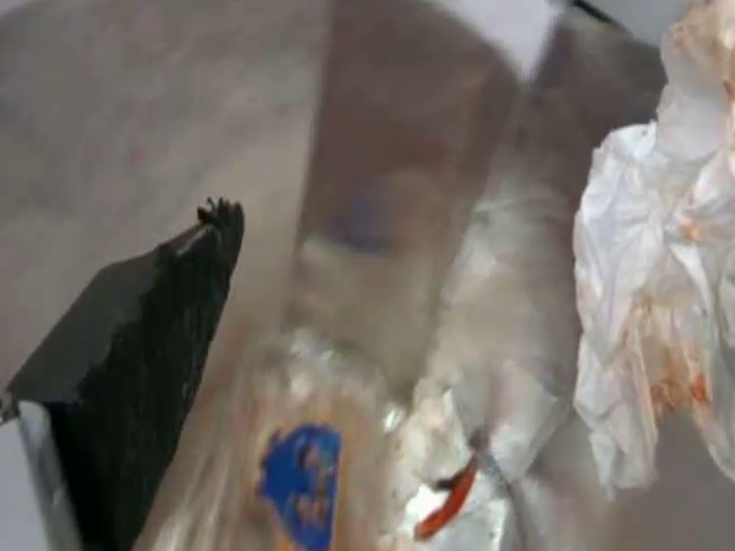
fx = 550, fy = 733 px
(1) What's the depth of the spot at pixel (506, 513) in this frame?
Solution: around 42.9 cm
(2) is the spot at pixel (512, 544) behind the spot at pixel (255, 50) depth-wise
Solution: yes
(3) Give me the range from the camera to the spot at pixel (409, 102).
Solution: around 30.0 cm
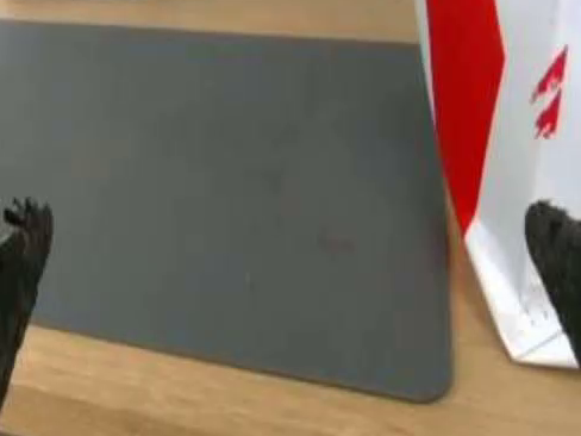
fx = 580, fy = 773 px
(4) What's the depth of the spot at pixel (570, 148) in this frame?
Solution: around 21.9 cm
(5) is the mat at (64, 141) behind the spot at pixel (435, 266) depth-wise
Solution: yes
(6) Give me the range from the camera to the spot at pixel (286, 2).
Solution: around 71.8 cm
